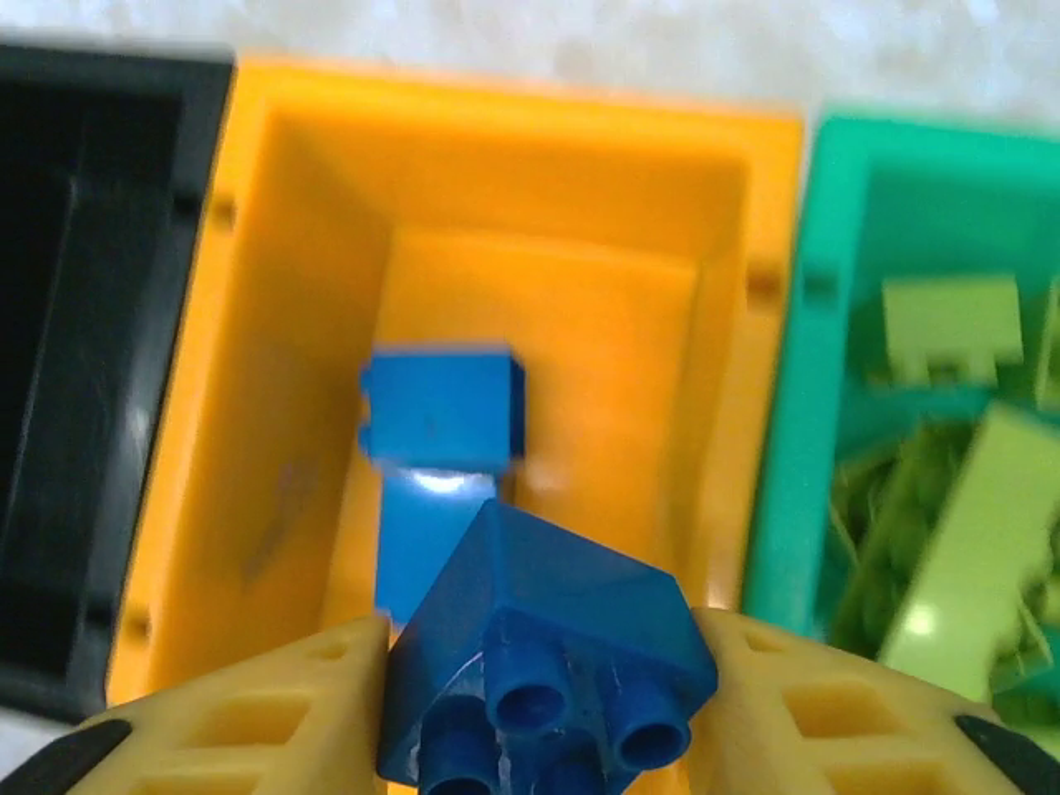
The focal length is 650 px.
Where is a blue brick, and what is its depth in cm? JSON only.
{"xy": [540, 661], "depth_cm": 6.9}
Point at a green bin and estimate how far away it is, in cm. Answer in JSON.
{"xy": [789, 413], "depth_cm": 11.9}
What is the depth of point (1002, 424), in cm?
13.4
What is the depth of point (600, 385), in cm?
20.0
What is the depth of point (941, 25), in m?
0.196
